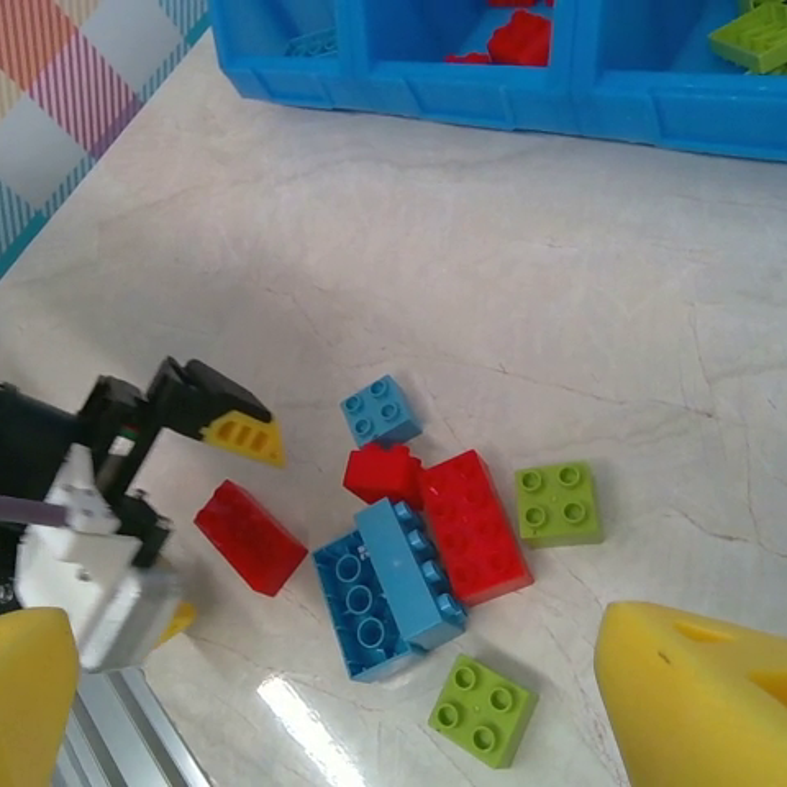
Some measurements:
The vertical component of the small green brick seen at (482, 712)'s offset from the gripper axis, in the wrist image, is 15.2 centimeters down.
In this image, the small green brick seen at (482, 712) sits on the gripper's right.
With the gripper as reference, the larger blue brick seen at (432, 618) sits to the right.
Counting only the direction the gripper points, the larger blue brick seen at (432, 618) is ahead of the jaw tips by 13.2 centimeters.
